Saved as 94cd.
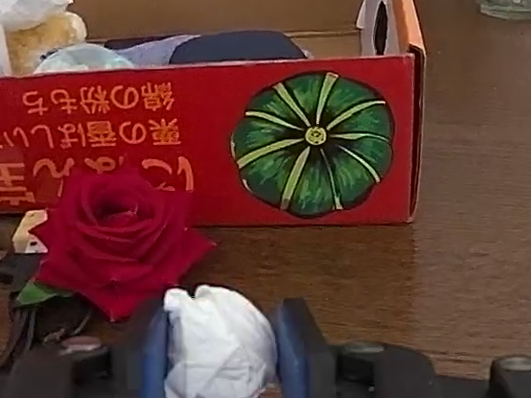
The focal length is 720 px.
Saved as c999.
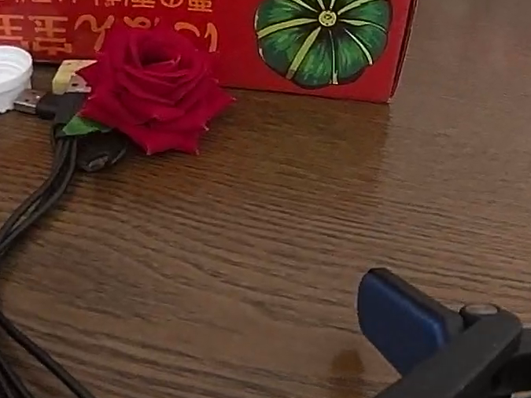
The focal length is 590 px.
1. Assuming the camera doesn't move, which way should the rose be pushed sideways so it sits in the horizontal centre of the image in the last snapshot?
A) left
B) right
B
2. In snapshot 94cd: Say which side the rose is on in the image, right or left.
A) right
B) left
B
